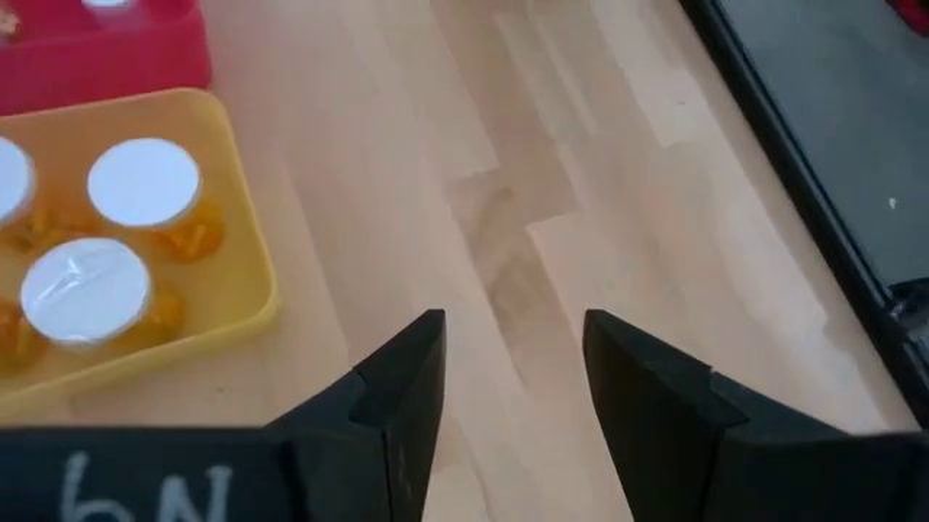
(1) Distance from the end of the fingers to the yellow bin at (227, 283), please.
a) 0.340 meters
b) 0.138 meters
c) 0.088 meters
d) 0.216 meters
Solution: d) 0.216 meters
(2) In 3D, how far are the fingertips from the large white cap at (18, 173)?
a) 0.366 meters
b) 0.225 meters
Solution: b) 0.225 meters
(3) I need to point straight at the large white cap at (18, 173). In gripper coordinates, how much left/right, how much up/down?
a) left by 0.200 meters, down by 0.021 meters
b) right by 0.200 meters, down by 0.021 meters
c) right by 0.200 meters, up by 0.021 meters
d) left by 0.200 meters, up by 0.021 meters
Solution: d) left by 0.200 meters, up by 0.021 meters
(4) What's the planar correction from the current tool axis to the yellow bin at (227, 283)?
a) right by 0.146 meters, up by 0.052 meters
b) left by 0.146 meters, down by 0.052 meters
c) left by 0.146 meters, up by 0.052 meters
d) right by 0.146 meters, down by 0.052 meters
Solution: b) left by 0.146 meters, down by 0.052 meters
